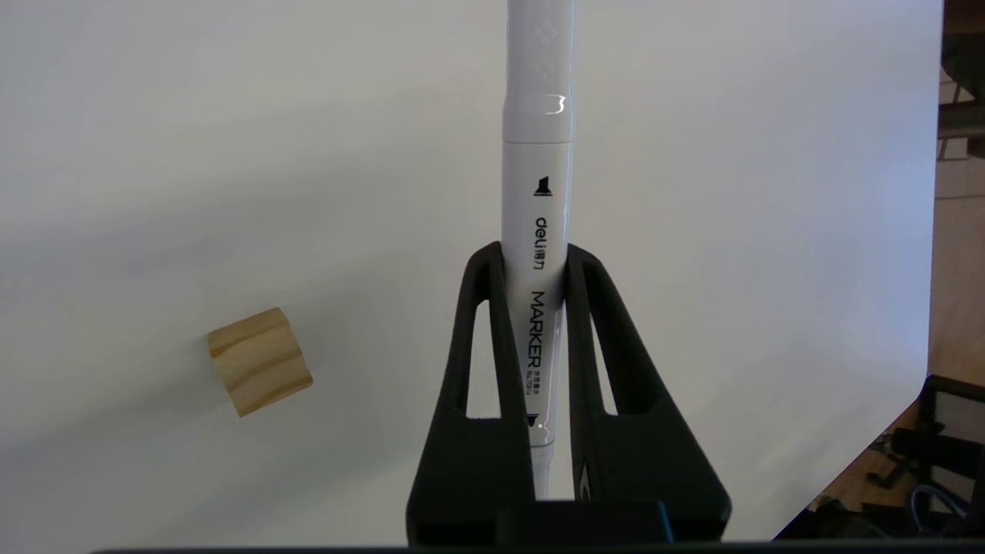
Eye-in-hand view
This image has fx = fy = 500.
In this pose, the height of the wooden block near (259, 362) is 2.4 cm.
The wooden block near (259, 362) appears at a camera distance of 16.2 cm.
